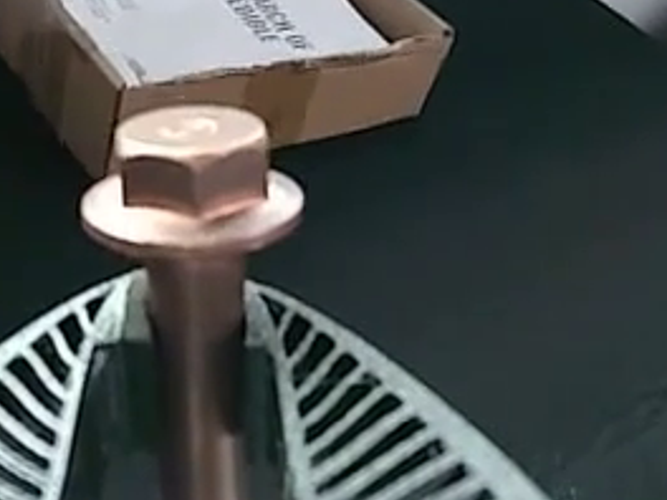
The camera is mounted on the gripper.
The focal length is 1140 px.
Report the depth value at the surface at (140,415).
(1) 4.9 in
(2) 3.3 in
(1) 4.9 in

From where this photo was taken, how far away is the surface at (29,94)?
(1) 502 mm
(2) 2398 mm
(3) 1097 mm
(1) 502 mm

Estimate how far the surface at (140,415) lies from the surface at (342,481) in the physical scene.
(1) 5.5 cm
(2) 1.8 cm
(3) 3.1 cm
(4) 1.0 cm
(3) 3.1 cm

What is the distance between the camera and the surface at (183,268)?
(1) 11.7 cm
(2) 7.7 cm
(1) 11.7 cm

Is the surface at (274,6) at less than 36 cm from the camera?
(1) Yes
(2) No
(2) No

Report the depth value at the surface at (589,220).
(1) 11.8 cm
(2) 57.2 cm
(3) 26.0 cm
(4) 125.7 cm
(2) 57.2 cm

